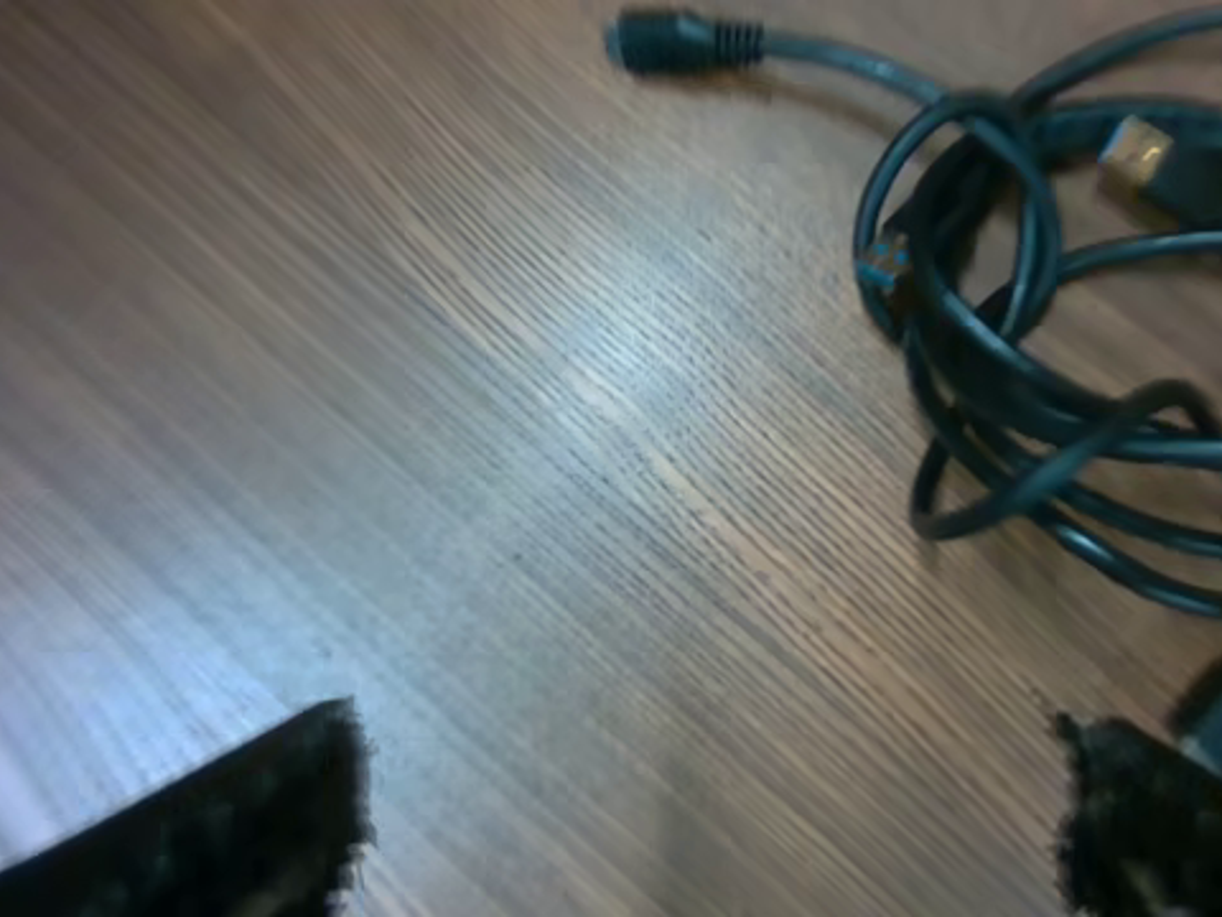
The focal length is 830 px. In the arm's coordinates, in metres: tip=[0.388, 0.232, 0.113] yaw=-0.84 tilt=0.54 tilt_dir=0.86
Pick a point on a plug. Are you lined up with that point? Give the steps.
Plug: at (660, 39)
Where the gripper would land: (764, 629)
Error right in the image ≈ -0.028 m
Error up in the image ≈ 0.156 m
Image right, in the arm's axes = (cos(yaw), sin(yaw)) = (cos(-0.84), sin(-0.84)) = (0.667, -0.745)
Image up, in the arm's axes = (-sin(yaw), cos(yaw)) = (0.745, 0.667)
Move = error right × image right + error up × image up = -0.028 × (0.667, -0.745) + 0.156 × (0.745, 0.667) = (0.098, 0.125) m
Target = tip + move = (0.388, 0.232) + (0.098, 0.125) = (0.486, 0.357) m
Distance to move = √(0.098² + 0.125²) = 0.159 m
Lined up (within 0.02 m)? 0.159 ≥ 0.02, so no
